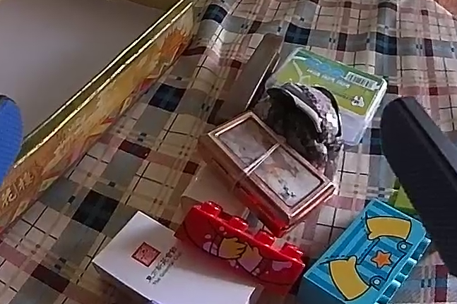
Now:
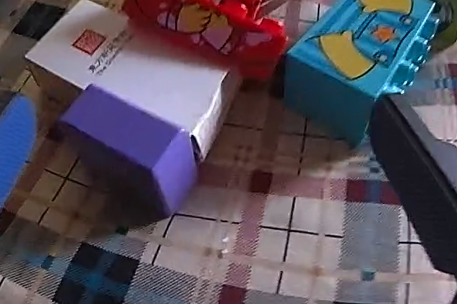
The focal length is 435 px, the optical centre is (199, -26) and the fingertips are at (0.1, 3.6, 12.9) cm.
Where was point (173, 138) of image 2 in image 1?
out of view
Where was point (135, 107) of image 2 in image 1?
out of view
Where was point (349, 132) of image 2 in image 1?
out of view
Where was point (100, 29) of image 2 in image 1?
[155, 244]
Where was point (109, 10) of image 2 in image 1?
[162, 226]
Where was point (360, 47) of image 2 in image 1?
[360, 272]
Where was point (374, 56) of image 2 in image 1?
[370, 280]
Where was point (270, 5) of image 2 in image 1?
[293, 226]
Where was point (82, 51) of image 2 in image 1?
[141, 262]
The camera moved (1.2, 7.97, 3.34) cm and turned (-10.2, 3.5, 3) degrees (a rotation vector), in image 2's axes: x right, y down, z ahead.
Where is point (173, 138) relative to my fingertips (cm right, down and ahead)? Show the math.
In image 1: out of view, so can't triangulate
Depth ≈ 12.1 cm
Right of the camera ≈ -0.8 cm
Down from the camera ≈ 4.8 cm
Offset = (right, down, depth) - fingertips = (-0.8, 4.8, 12.1) - (0.1, 3.6, 12.9) = (-0.9, 1.2, -0.8) cm
Would closing now pinch that exact spot? yes
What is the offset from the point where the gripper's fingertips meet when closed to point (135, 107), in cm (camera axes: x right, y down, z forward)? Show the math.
In image 1: out of view, so can't triangulate
Depth ≈ 13.0 cm
Right of the camera ≈ -2.0 cm
Down from the camera ≈ 4.1 cm
Offset = (right, down, depth) - fingertips = (-2.0, 4.1, 13.0) - (0.1, 3.6, 12.9) = (-2.1, 0.5, 0.1) cm
Would closing now pinch that exact spot? maybe
